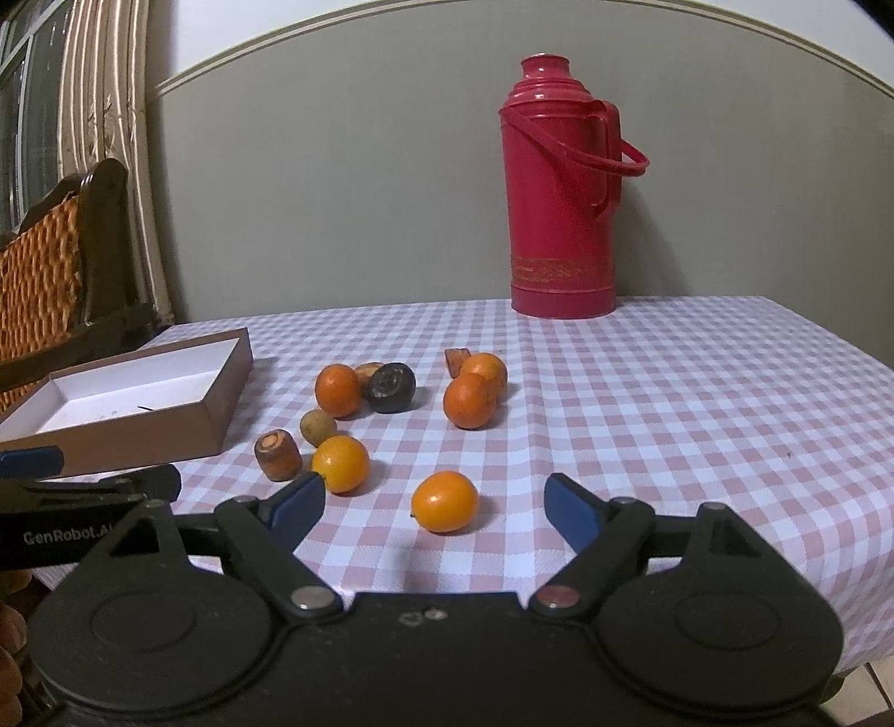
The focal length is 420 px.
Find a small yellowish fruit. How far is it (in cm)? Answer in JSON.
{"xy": [317, 426], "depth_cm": 27.1}
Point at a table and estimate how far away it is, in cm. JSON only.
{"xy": [670, 391], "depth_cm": 30.5}
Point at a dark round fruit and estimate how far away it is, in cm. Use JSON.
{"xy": [392, 388], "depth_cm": 31.4}
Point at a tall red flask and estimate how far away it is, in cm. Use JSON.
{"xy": [561, 196], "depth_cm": 44.7}
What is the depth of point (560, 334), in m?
0.46
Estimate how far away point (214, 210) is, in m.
0.67
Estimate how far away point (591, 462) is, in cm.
23.6
